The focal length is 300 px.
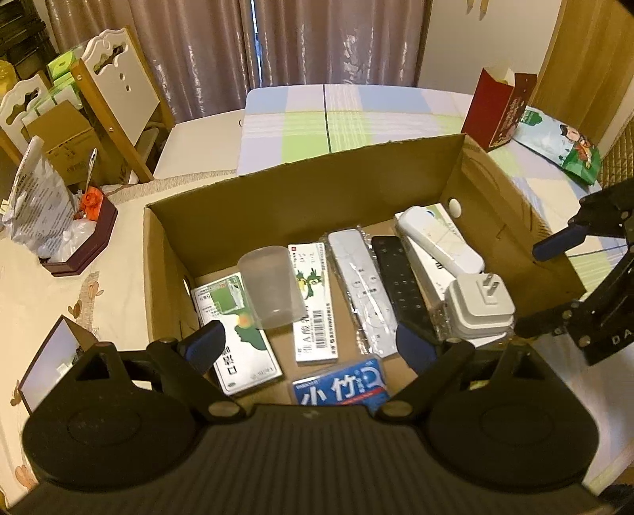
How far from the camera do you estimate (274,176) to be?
247 mm

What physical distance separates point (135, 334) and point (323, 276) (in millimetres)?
504

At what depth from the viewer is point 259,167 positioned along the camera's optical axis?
1.377 feet

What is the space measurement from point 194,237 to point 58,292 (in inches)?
27.83

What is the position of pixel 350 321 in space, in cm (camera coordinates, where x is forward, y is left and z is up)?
(29.6, -4.0, -7.1)

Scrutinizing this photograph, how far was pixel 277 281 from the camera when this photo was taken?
280mm

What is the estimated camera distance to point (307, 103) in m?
0.517

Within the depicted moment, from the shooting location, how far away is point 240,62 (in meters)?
1.209

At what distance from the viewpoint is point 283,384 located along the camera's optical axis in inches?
10.26

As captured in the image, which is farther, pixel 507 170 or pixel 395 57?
pixel 395 57

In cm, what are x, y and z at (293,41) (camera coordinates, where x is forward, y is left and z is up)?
(114.4, 8.7, 100.8)

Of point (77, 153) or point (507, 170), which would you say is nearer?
point (507, 170)

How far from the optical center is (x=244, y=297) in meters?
0.280

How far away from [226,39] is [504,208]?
1.414 metres

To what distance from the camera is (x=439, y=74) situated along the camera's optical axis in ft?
3.588

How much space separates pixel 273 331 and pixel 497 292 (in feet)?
0.734

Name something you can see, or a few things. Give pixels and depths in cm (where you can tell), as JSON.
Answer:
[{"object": "clear cup", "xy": [274, 288]}, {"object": "box", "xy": [301, 190], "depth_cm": 27.0}, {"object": "pastel checked cloth", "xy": [357, 115], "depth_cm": 49.5}]

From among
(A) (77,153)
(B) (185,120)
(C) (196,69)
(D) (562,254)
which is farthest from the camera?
(B) (185,120)
